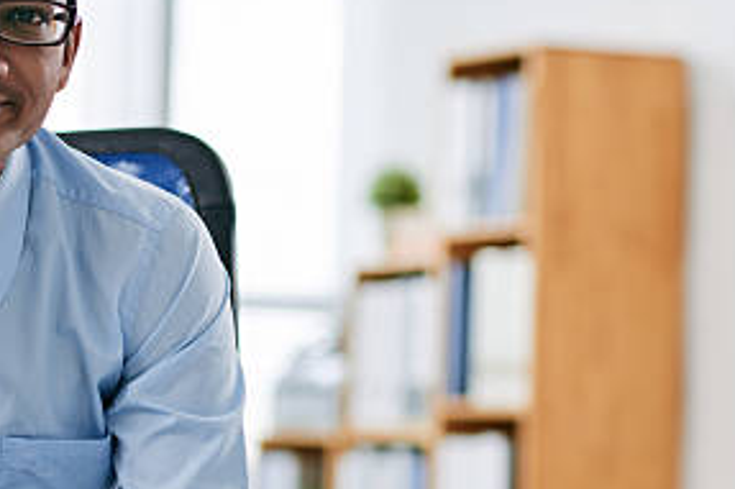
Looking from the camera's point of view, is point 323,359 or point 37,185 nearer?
point 37,185

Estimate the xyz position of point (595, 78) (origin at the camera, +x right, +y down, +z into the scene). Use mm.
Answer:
(471, -344, 5020)

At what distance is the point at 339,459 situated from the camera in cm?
549

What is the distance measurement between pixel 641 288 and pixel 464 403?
0.45 m

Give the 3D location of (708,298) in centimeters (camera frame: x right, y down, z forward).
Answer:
(72, 11, 512)

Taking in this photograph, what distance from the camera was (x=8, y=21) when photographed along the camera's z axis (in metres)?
1.82

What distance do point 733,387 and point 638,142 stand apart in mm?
551

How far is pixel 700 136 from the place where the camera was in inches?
204

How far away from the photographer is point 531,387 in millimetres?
4930

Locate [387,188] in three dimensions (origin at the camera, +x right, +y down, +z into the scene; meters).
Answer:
(0.05, -0.13, 5.67)

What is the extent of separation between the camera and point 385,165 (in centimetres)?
596

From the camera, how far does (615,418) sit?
16.5 feet

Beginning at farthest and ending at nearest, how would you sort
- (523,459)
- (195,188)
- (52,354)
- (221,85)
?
(221,85) → (523,459) → (195,188) → (52,354)

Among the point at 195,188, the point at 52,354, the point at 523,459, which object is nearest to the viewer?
the point at 52,354

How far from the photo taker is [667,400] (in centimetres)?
512

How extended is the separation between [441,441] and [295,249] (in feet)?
3.58

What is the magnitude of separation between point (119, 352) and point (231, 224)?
0.36 metres

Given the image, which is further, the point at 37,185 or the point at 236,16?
the point at 236,16

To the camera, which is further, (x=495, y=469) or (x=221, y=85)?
(x=221, y=85)

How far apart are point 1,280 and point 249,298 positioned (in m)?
4.12

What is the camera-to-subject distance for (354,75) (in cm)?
615

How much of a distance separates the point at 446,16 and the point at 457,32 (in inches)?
2.5

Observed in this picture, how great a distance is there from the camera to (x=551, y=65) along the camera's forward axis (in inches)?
195
